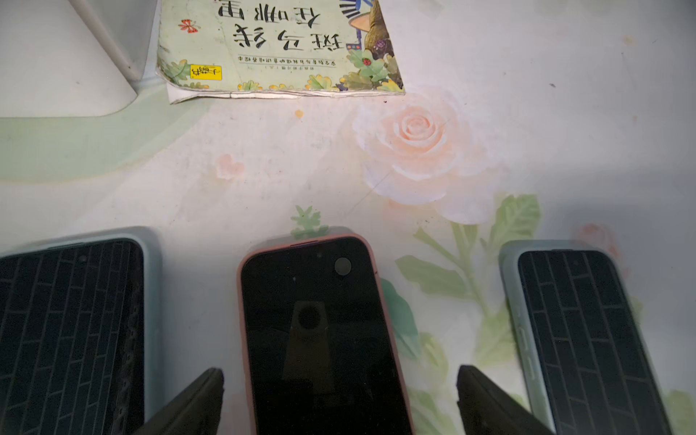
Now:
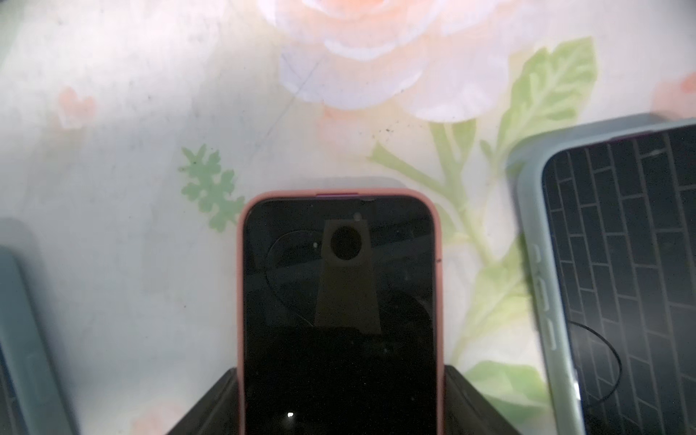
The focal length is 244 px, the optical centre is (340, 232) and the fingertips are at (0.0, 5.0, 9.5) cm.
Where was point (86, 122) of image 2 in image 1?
[234, 176]
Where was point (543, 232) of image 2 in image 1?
[521, 297]
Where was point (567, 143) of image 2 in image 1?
[529, 248]
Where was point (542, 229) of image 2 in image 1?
[520, 295]
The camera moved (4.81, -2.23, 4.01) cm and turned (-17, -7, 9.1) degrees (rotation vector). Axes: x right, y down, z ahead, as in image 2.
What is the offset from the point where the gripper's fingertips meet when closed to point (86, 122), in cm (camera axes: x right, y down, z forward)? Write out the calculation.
Same point in image 1: (234, 176)
Lens distortion: small
Corrected for the turn = (234, 176) rotated by (17, 7, -9.1) degrees = (245, 114)
Shift in x = 245 − 86 = 159 px
Pixels from centre = 245 − 340 = -95 px
Depth = (focal length × move right − pixels from centre × move ahead) ÷ shift = (244 × 4.81 − (-95) × 4.01) ÷ 159 = (1173.64 − (-380.95)) ÷ 159 = 1554.59 ÷ 159 = 9.8 cm
Right of the camera ≈ -10.2 cm
Down from the camera ≈ -4.2 cm
Offset = (right, down, depth) − fingertips = (-10.2, -4.2, 9.8) − (0.0, 5.0, 9.5) = (-10.2, -9.2, 0.3) cm
Between the fingers? no
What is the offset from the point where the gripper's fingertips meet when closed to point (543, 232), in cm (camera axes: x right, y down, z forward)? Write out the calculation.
Same point in image 1: (521, 297)
Lens distortion: small, but non-square pixels can throw off triangulation
Depth by eye ≈ 8.8 cm
Right of the camera = (x − centre x) × depth ÷ focal length = (543 − 340) × 8.8 ÷ 244 = 7.3 cm
Down from the camera = (y − centre y) × depth ÷ focal length = (232 − 232) × 8.8 ÷ 244 = 0.0 cm
Offset = (right, down, depth) − fingertips = (7.3, 0.0, 8.8) − (0.0, 5.0, 9.5) = (7.3, -5.0, -0.7) cm
Between the fingers? no
